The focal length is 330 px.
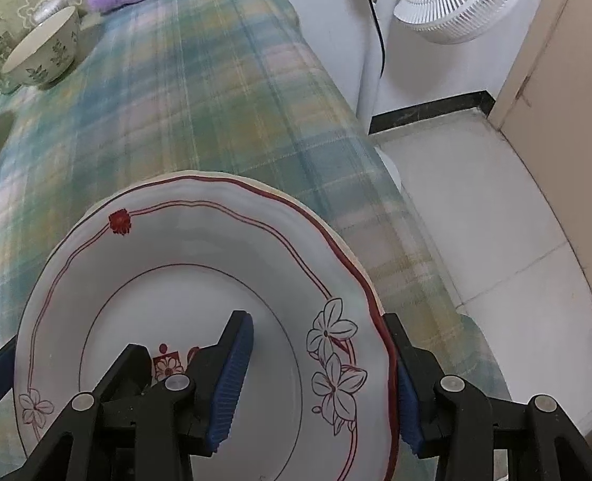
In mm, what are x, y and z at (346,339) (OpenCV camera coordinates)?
(16, 32, 102)

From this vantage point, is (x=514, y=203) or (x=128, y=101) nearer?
(x=128, y=101)

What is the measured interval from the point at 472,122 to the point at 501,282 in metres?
0.628

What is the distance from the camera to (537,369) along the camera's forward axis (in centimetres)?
74.5

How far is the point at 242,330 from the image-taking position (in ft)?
0.362

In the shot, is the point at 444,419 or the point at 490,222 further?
the point at 490,222

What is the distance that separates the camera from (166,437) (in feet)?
0.195

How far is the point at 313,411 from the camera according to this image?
0.106 metres

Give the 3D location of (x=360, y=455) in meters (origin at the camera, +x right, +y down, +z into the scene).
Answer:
(0.019, 0.067, 0.084)

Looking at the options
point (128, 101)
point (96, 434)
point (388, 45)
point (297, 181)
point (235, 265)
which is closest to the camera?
point (96, 434)

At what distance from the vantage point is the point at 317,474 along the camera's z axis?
0.300 feet

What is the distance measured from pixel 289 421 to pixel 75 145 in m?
0.295

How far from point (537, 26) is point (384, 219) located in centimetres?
100.2

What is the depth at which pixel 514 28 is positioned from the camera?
0.670 metres

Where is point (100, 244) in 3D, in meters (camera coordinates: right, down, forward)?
(-0.096, 0.002, 0.139)

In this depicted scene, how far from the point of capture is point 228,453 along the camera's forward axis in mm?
116

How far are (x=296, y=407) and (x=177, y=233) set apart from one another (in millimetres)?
89

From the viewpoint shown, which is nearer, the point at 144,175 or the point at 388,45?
the point at 144,175

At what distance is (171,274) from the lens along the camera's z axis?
0.145m

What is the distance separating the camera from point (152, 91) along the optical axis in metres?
0.257

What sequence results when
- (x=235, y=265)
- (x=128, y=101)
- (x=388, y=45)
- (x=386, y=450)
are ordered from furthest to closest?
(x=388, y=45)
(x=128, y=101)
(x=235, y=265)
(x=386, y=450)

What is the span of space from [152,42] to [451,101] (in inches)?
41.89

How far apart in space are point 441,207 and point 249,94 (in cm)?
88.9
